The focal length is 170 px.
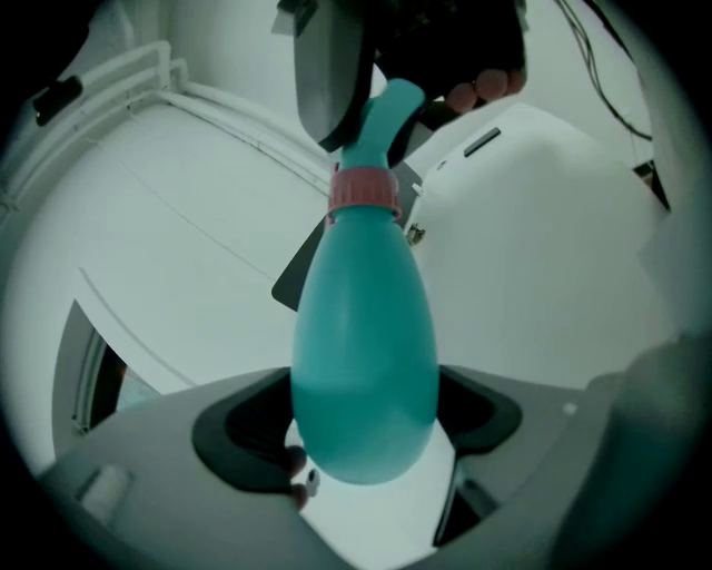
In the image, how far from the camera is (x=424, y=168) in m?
0.735

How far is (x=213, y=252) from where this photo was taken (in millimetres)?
479

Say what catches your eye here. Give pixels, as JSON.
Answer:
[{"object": "pink screw collar", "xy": [364, 192]}]

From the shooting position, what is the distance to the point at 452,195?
42.4 cm

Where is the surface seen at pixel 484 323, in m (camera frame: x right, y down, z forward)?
(0.164, 0.052, 0.189)

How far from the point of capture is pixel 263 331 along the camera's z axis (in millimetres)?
514

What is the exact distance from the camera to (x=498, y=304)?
0.602ft

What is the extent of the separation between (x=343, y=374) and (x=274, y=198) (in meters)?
0.800

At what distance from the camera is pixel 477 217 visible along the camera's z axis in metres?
0.296

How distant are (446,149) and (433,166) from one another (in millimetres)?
107

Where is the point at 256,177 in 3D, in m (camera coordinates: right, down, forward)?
(-0.471, -0.486, 0.616)

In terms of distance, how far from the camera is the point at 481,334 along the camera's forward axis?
0.185m

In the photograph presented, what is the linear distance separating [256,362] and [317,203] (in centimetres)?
71.6

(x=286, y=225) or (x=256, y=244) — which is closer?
(x=256, y=244)

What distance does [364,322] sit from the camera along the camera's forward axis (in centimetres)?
6.4

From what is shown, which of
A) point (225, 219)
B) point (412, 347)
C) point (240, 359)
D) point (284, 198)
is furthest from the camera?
point (284, 198)

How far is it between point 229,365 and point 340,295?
0.610 meters

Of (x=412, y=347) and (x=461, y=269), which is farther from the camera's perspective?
(x=461, y=269)
